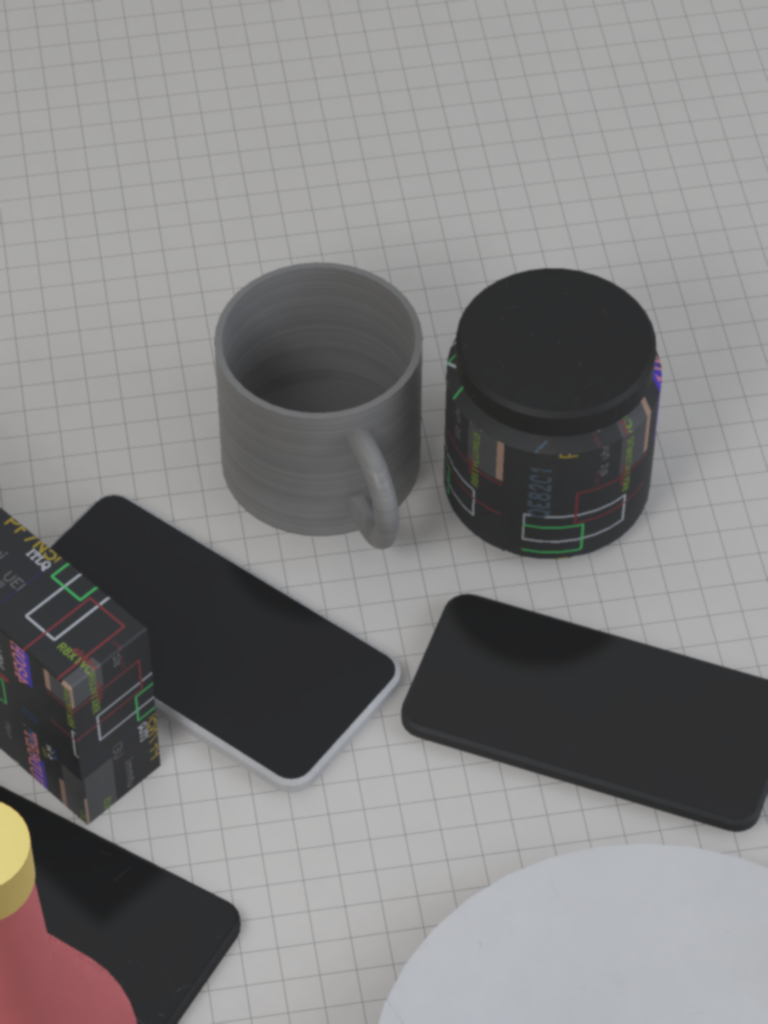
Measured from the camera, the phone at <594, 711> is 123 centimeters away.
Measured from the camera, the mug at <320, 366> is 134 centimeters away.
Measured from the camera, the jar at <551, 413> is 122 centimeters away.
Measured from the camera, the surface at <673, 999> is 116 centimeters away.
